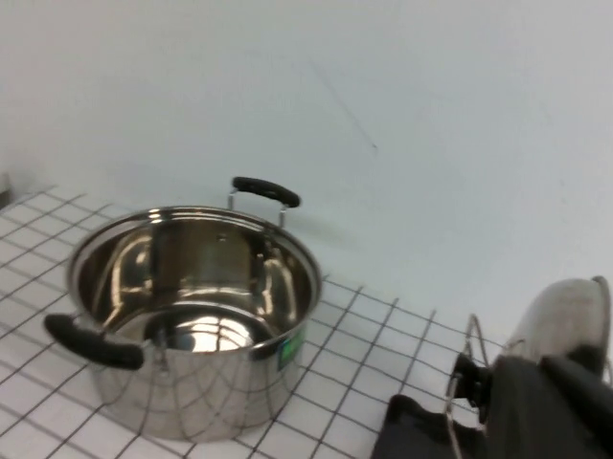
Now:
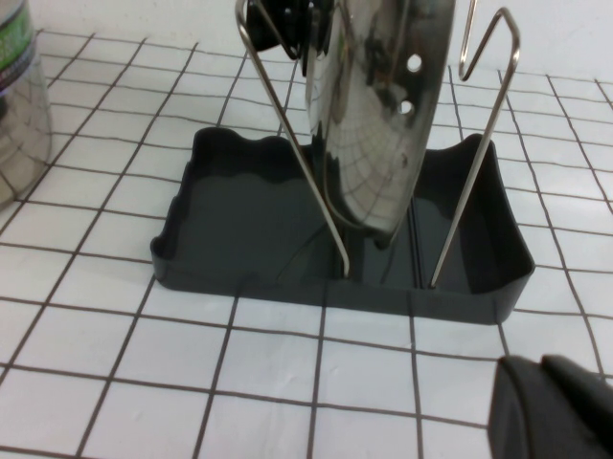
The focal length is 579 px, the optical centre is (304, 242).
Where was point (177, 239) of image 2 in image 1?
out of view
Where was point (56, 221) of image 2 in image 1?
[292, 443]
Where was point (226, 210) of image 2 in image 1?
out of view
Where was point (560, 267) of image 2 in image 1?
out of view
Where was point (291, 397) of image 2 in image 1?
out of view
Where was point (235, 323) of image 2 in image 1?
out of view
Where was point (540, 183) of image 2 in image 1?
out of view
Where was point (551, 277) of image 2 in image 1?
out of view
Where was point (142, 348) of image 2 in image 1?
out of view
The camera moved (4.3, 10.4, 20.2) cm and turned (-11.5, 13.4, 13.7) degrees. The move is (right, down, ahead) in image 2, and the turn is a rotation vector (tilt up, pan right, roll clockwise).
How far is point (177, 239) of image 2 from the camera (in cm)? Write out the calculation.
Match in image 1: out of view, so can't triangulate
Estimated depth ≈ 35.8 cm
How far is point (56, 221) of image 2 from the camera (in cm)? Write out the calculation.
Match in image 1: (292, 443)
Lens distortion: small
With the camera's turn undone = (292, 443) rotated by (11.5, -13.4, -13.7) degrees = (192, 337)
Disparity in x = 192 − 56 = 136 px
Pixels from centre = 192 − 304 = -112 px
Depth = (focal length × move right − pixels from centre × move ahead) / disparity = (579 × 4.3 − (-112) × 20.2) / 136 = (2489.7 − (-2262.4)) / 136 = 4752.1 / 136 = 34.9 cm
